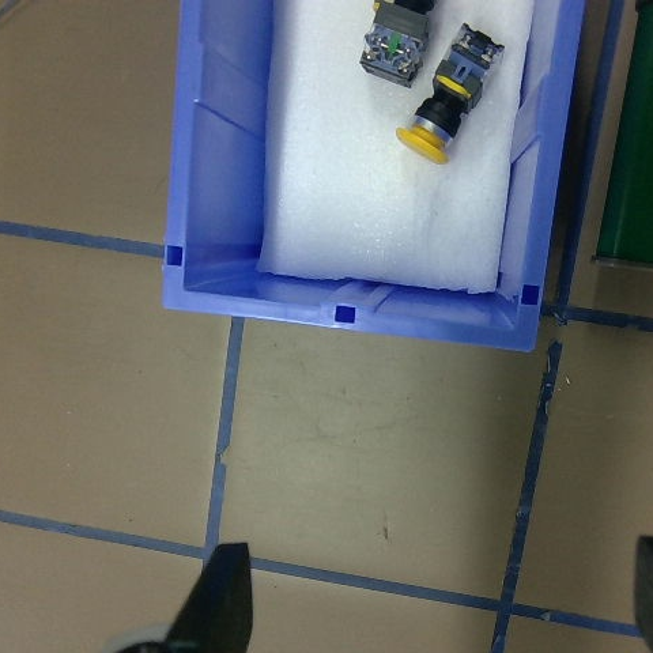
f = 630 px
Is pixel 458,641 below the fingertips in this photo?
Yes.
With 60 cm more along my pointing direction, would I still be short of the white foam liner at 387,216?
no
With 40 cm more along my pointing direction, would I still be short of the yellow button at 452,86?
no
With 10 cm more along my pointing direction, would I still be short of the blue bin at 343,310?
yes
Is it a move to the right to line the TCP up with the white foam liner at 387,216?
no
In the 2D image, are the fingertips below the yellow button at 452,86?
Yes.
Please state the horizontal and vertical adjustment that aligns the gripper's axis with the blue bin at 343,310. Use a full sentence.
Aligning the claw with the blue bin at 343,310 in gripper coordinates takes 4 cm left and 5 cm up.
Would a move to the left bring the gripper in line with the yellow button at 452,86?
no
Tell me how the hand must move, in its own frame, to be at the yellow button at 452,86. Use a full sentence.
The fingertips will meet the yellow button at 452,86 after a gripper-frame move of 2 cm right, 18 cm up and 25 cm forward.
